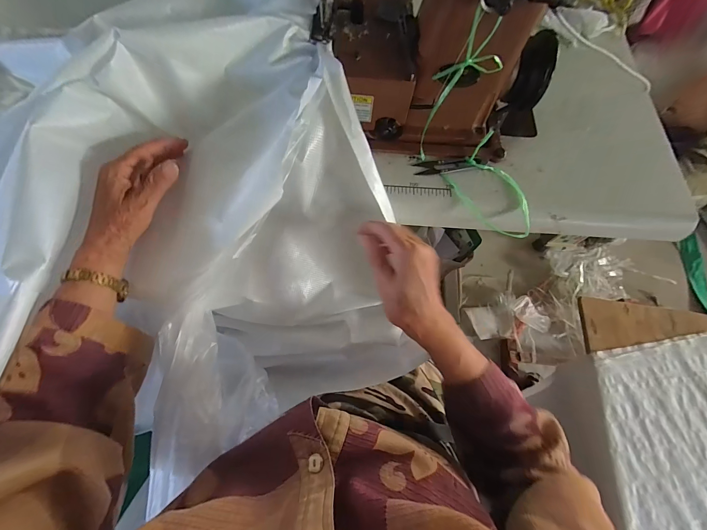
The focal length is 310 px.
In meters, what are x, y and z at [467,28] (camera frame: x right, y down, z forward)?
(0.118, -0.244, 0.316)

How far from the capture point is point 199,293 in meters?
0.341

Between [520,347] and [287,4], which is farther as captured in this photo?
[520,347]

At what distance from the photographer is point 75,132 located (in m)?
0.317

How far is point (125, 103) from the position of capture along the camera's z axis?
1.125 feet

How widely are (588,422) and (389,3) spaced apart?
2.388 feet

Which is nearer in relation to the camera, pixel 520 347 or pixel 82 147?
pixel 82 147

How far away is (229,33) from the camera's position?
0.352 metres

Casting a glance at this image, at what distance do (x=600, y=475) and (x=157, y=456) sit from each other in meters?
0.650

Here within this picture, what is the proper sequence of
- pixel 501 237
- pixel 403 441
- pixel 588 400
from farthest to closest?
1. pixel 501 237
2. pixel 588 400
3. pixel 403 441

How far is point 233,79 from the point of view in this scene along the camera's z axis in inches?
14.40

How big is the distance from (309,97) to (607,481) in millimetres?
715

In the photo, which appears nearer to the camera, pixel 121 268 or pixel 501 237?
pixel 121 268

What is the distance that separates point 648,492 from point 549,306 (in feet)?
2.203

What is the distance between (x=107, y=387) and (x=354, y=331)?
0.283 m

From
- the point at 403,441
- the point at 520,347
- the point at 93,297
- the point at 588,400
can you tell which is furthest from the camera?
the point at 520,347

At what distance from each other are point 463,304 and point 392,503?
930mm

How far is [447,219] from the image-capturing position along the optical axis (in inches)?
15.92

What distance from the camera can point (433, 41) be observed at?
343 mm

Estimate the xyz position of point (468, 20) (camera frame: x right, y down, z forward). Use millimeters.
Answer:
(117, -249, 312)

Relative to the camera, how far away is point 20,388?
0.261m

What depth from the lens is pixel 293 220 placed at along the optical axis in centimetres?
41.2

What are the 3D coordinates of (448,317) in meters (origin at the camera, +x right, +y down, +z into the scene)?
(0.100, 0.055, 0.322)
